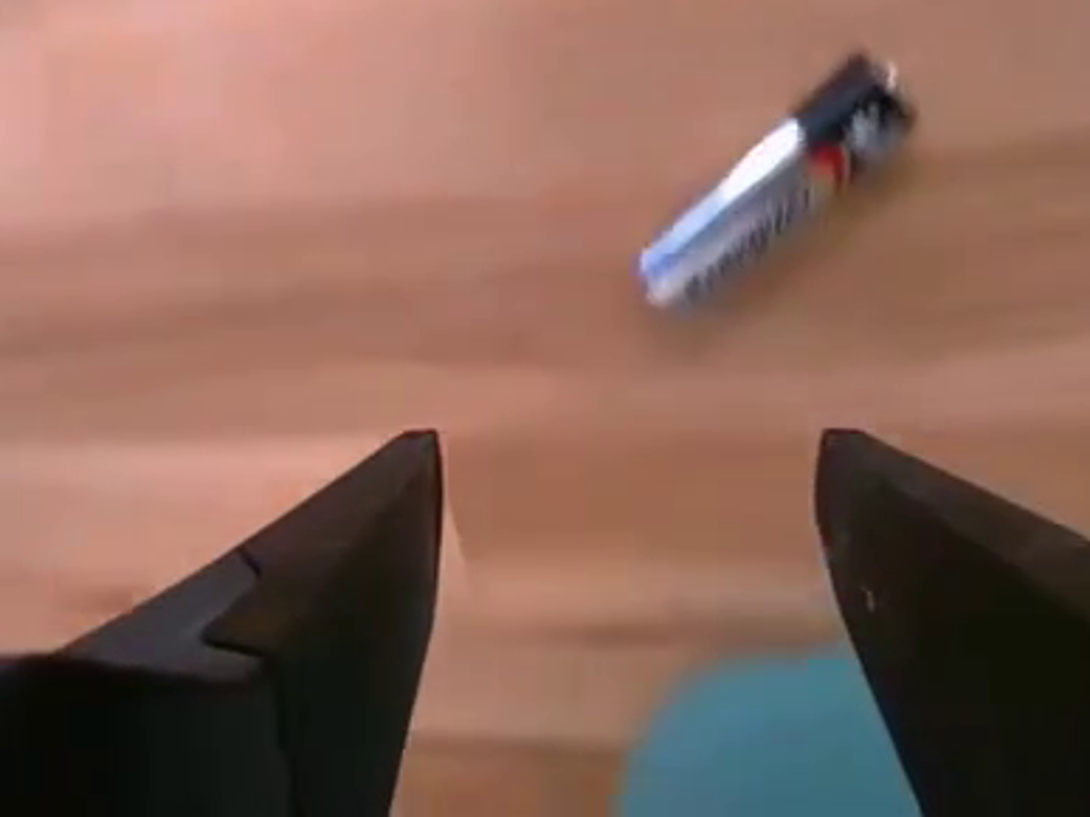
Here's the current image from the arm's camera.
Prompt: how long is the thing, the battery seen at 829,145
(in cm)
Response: about 5.2 cm

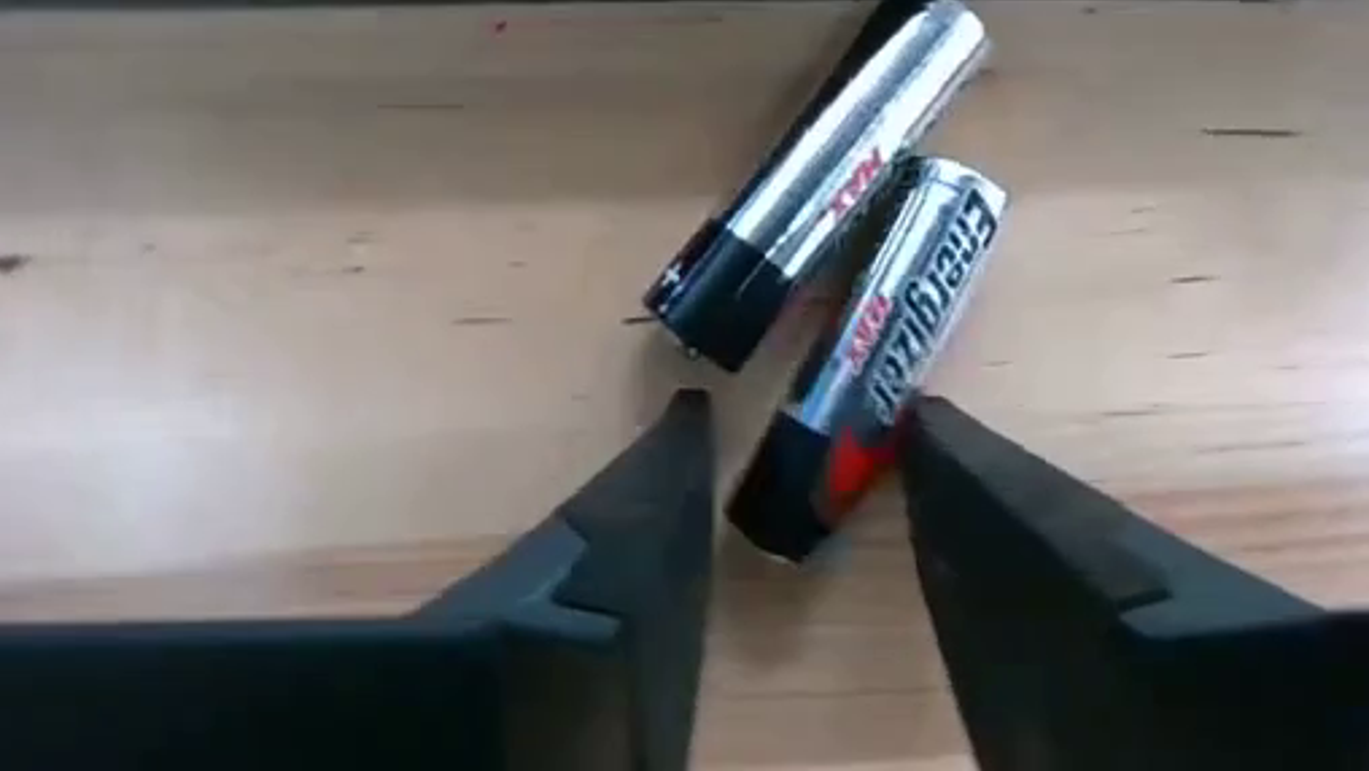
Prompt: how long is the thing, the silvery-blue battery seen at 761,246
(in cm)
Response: about 4.6 cm

